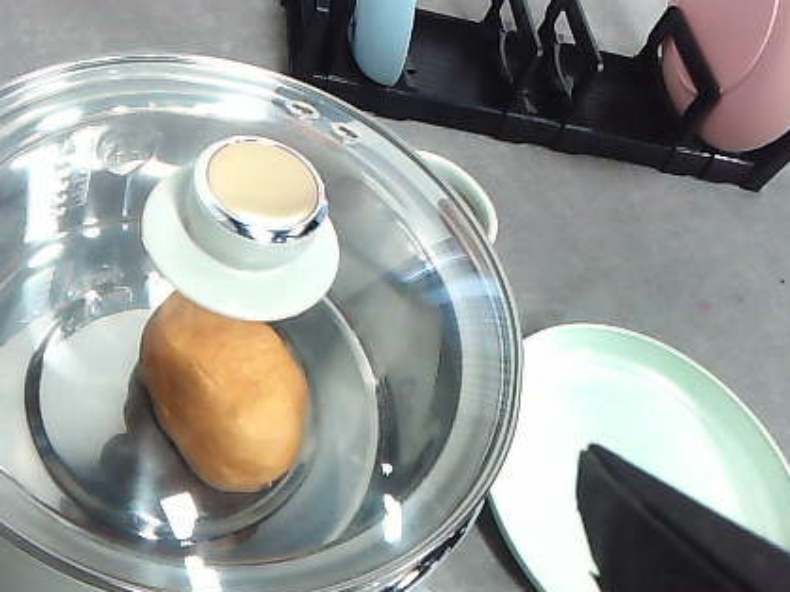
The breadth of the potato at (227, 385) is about 6.7 centimetres.
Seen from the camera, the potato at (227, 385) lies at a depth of 34.7 centimetres.
